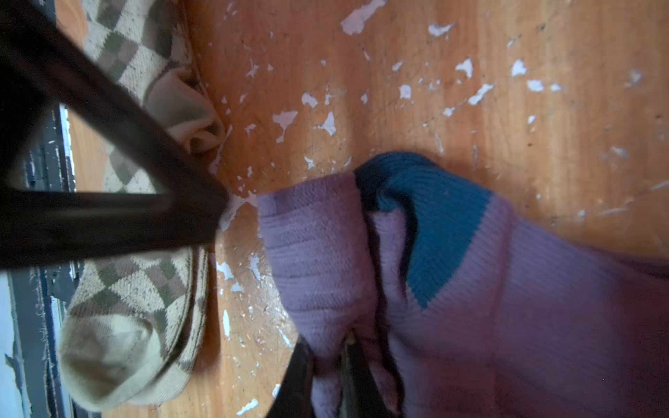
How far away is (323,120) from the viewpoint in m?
0.111

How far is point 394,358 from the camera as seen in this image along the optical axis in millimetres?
90

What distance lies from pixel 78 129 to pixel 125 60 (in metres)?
0.083

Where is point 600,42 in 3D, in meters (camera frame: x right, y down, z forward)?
(0.091, -0.049, 0.078)

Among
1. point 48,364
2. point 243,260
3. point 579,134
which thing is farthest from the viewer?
point 48,364

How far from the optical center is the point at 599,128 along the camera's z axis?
7.9 centimetres

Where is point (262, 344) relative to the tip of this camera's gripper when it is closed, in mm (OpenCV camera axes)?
(-35, 24, 37)

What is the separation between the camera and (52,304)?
207 millimetres

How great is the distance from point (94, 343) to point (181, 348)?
6.1 cm

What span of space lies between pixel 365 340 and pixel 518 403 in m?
0.058

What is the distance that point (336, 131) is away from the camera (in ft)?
0.359

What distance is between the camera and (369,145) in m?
0.105

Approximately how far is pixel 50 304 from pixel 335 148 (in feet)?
0.947

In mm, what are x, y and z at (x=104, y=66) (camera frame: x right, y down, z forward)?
(-133, -77, 140)

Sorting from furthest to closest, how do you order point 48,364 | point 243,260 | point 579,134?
1. point 48,364
2. point 243,260
3. point 579,134

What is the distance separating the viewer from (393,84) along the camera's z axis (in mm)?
100

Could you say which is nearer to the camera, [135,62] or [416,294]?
[416,294]

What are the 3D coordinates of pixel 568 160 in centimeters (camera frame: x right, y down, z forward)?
(8.5, -1.4, 8.2)

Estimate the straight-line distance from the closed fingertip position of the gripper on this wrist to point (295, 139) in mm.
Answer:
84

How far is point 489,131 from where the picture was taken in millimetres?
89

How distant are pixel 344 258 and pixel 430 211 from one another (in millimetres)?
33

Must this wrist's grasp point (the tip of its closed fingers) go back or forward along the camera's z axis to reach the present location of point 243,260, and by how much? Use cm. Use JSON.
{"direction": "forward", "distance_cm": 3.7}

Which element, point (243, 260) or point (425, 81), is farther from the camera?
point (243, 260)

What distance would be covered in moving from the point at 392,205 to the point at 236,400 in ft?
0.474

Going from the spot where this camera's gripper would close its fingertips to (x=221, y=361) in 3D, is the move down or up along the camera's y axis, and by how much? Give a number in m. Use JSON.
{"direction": "down", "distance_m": 0.039}

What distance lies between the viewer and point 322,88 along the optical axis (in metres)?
0.110

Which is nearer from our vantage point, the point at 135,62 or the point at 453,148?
the point at 453,148
